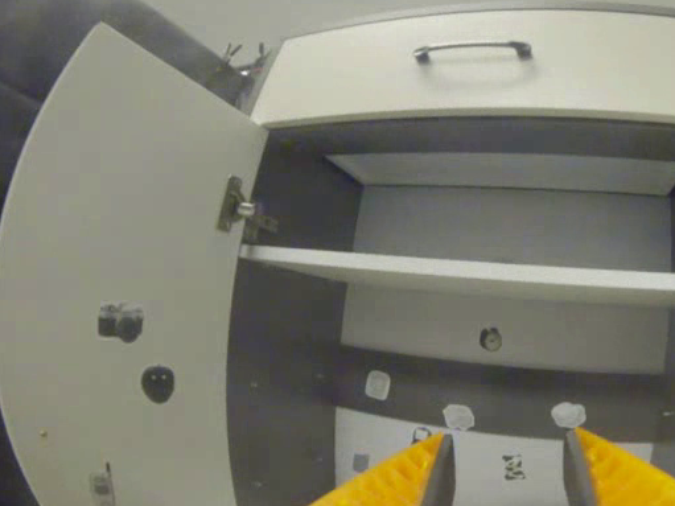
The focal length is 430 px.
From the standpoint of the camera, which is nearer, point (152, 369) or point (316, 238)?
point (152, 369)

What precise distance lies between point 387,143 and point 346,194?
0.686 feet

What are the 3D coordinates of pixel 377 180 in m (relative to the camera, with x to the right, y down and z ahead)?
(0.058, -0.127, 0.652)

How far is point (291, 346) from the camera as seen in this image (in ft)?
1.81

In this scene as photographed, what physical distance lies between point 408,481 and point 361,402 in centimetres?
56.2

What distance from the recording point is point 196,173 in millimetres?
384

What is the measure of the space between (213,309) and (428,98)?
0.31 metres

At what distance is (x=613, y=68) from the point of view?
11.06 inches

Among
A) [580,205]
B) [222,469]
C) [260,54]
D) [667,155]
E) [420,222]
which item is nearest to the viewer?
[667,155]

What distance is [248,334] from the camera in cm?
47.7

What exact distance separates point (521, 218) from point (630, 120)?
0.29 meters

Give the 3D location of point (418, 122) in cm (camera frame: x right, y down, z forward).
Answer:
(6.8, -13.8, 37.4)

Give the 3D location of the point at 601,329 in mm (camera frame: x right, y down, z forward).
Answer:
(348, 122, 480)

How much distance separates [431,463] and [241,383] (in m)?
0.38

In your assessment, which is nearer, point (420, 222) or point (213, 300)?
point (213, 300)

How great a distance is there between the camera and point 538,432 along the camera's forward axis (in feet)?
1.62

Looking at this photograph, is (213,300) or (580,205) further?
(580,205)

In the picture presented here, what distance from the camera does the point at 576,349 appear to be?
1.614 feet

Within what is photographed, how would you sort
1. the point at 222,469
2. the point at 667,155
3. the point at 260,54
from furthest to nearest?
the point at 260,54, the point at 222,469, the point at 667,155

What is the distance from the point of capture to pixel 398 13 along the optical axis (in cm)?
42.2

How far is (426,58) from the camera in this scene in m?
0.37

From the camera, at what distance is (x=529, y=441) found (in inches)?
19.56

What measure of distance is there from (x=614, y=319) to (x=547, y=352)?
109 millimetres
